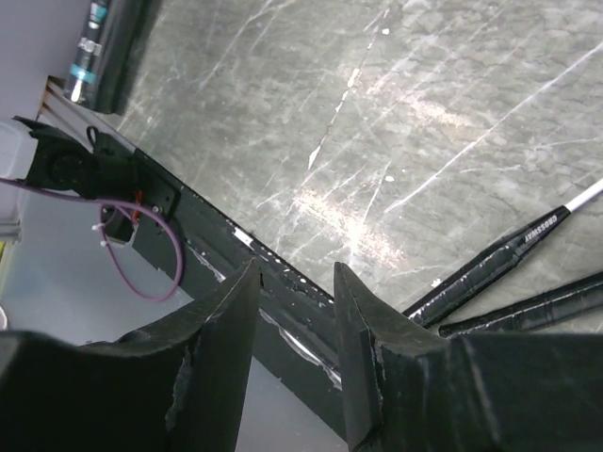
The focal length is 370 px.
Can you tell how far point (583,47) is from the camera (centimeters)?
28.0 centimeters
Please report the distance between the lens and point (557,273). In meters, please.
0.289 meters
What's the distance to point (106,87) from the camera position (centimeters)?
52.7 centimeters
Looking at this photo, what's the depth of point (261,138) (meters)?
0.429 meters
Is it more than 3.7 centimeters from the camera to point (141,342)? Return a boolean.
true
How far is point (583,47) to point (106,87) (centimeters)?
56.1 centimeters
